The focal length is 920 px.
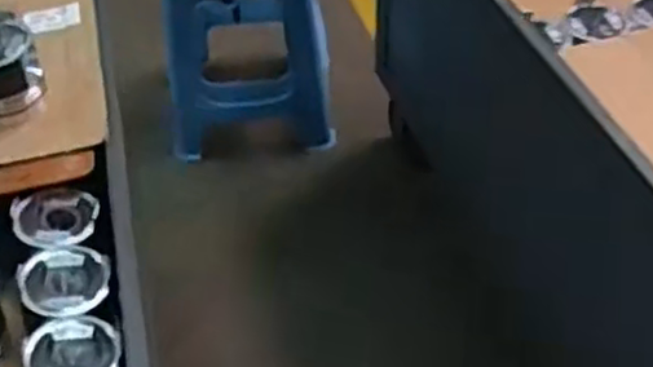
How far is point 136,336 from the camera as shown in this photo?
914 millimetres

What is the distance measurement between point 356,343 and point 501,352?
24.8 cm

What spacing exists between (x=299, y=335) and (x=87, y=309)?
2.153 ft

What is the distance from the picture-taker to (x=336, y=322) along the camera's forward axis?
158.2 cm

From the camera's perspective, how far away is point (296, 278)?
5.180 ft

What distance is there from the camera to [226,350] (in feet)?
4.951

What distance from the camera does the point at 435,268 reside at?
1.634m

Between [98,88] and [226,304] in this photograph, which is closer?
[98,88]

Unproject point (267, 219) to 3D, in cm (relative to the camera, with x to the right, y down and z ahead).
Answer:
(-10.2, 6.1, 157.3)

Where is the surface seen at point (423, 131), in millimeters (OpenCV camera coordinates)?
(187, -102, 1780)

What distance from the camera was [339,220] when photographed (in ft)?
5.354

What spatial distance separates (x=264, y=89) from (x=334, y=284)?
52.8 centimetres

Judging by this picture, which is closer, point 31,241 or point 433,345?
point 31,241

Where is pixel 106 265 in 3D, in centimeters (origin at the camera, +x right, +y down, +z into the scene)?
(-24.0, 9.0, 99.5)

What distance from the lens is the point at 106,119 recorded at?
3.596ft

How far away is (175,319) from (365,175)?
477 millimetres

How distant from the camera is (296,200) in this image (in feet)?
5.233

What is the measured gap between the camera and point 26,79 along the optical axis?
1096 millimetres

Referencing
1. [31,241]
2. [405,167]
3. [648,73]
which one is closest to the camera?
[31,241]

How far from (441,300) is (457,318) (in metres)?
0.040

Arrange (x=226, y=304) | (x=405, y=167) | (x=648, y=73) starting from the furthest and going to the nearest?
(x=405, y=167)
(x=226, y=304)
(x=648, y=73)

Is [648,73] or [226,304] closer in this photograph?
[648,73]

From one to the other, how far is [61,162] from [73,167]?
1.5cm
